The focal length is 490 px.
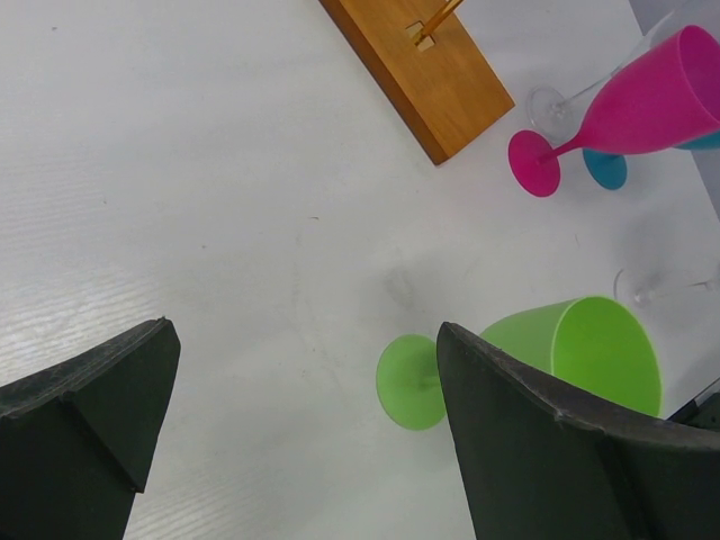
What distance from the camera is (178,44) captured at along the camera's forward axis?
0.356m

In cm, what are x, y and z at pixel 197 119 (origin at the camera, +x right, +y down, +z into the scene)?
(-12.0, -11.1, 35.1)

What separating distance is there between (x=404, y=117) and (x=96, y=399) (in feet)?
1.322

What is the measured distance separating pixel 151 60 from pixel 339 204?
175mm

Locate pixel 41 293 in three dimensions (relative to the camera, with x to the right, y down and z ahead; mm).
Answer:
(-191, 14, 276)

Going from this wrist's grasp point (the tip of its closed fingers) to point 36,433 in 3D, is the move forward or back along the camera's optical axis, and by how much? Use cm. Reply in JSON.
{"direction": "back", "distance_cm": 7.5}

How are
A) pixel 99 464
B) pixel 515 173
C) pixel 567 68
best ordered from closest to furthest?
pixel 99 464
pixel 515 173
pixel 567 68

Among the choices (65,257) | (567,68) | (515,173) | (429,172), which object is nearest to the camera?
(65,257)

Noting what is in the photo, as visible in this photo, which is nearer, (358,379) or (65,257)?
(65,257)

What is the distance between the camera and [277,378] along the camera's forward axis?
0.340 metres

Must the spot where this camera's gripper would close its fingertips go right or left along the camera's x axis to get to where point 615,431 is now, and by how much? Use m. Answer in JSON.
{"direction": "right", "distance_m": 0.052}

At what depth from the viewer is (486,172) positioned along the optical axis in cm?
49.3

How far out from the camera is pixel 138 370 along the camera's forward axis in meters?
0.115

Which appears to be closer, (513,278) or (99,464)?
(99,464)

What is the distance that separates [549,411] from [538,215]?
470 millimetres

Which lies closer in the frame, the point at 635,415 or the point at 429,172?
the point at 635,415

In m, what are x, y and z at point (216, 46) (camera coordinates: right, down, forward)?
(-0.112, -0.174, 0.373)

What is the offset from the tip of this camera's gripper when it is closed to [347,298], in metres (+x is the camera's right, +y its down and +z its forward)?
(0.006, 0.004, 0.234)

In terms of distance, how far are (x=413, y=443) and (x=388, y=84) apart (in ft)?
1.007

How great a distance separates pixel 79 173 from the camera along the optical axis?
0.302 metres

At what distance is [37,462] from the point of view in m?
0.074

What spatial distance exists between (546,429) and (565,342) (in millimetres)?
245

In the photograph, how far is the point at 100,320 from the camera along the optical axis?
0.952 feet

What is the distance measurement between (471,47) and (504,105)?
65mm

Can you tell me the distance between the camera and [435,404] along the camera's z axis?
0.402 meters

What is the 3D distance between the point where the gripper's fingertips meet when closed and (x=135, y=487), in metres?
0.062

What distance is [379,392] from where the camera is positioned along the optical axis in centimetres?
37.8
